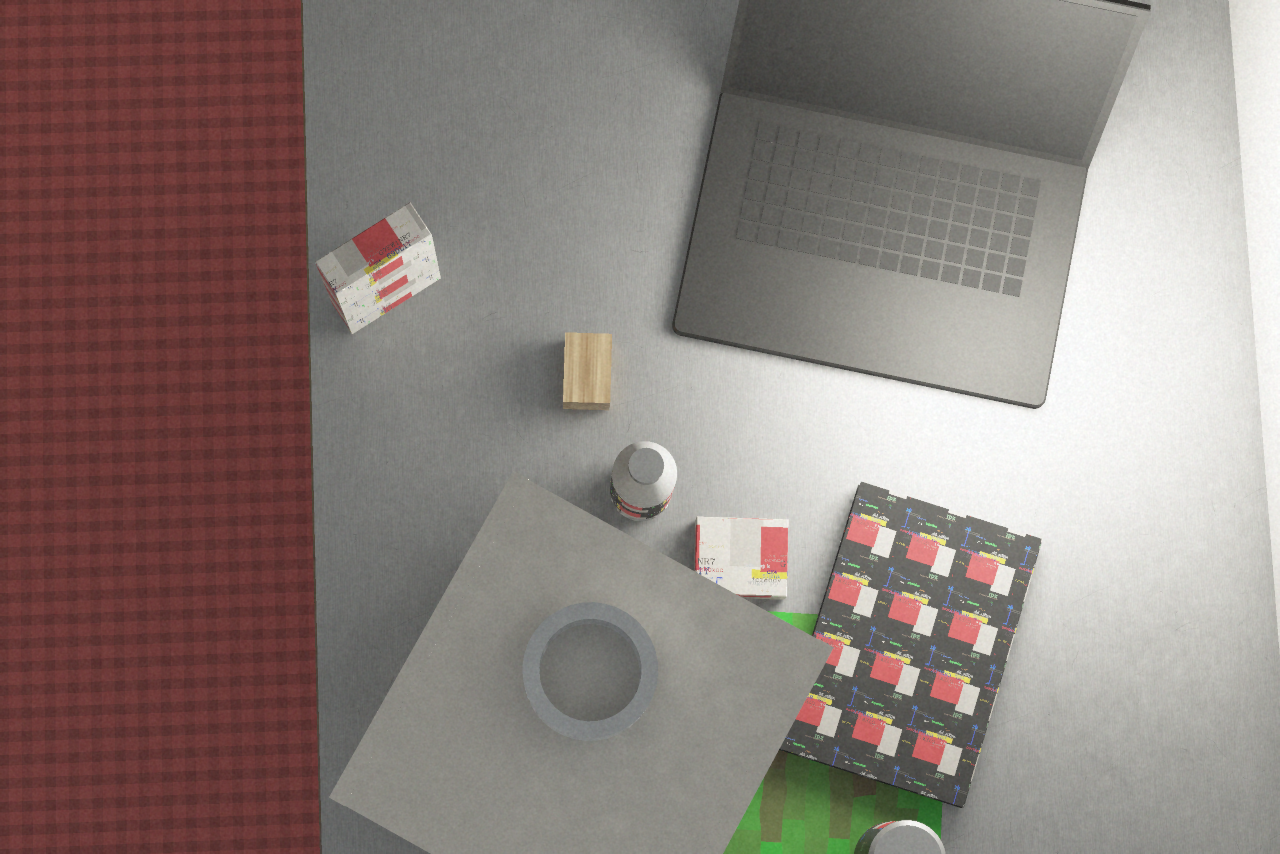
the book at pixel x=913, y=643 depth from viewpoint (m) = 2.39
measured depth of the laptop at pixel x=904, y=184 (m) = 2.46
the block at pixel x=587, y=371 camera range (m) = 2.40
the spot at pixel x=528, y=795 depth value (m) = 2.03
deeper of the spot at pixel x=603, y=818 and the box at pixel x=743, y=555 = box at pixel x=743, y=555
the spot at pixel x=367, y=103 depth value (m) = 2.47
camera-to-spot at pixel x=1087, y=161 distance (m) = 2.46
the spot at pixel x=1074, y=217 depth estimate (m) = 2.46
